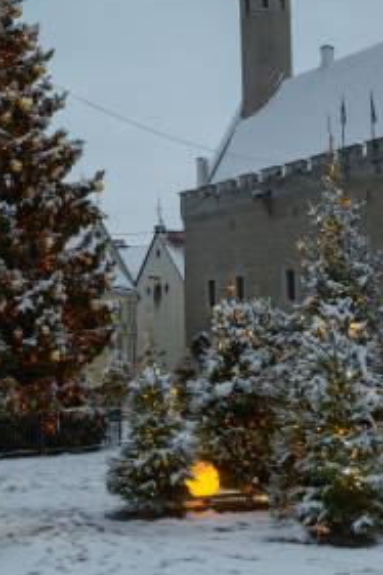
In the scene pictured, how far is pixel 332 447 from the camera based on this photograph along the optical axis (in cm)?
939

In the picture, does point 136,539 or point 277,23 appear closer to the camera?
point 136,539

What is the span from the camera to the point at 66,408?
18.3 metres

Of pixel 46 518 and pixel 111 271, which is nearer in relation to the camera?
pixel 46 518

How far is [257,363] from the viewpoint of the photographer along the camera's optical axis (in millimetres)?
11702

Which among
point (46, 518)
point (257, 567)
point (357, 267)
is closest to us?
point (257, 567)

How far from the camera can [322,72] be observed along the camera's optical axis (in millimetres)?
41029

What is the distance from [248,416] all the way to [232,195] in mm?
28862

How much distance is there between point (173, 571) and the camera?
798 cm

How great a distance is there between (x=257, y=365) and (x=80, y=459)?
23.4 ft

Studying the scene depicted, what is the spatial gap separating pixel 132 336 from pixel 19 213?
33.9 m

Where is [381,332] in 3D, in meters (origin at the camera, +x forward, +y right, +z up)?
(13.57, 2.97, -0.68)

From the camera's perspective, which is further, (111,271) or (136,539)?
(111,271)

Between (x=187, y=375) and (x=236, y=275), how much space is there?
12587 mm

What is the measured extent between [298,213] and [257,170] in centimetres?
506

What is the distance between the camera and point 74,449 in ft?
62.1

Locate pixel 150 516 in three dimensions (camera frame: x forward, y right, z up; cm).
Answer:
(1081, -52, -281)

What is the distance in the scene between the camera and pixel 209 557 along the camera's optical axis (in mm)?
8594

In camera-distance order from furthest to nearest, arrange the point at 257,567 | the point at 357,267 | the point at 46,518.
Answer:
the point at 357,267 > the point at 46,518 > the point at 257,567

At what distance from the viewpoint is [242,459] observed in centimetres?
1164

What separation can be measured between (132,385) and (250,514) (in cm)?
220

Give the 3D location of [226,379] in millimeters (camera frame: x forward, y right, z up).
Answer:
(11893, 471, -1249)

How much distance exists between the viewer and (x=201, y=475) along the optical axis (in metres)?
12.0
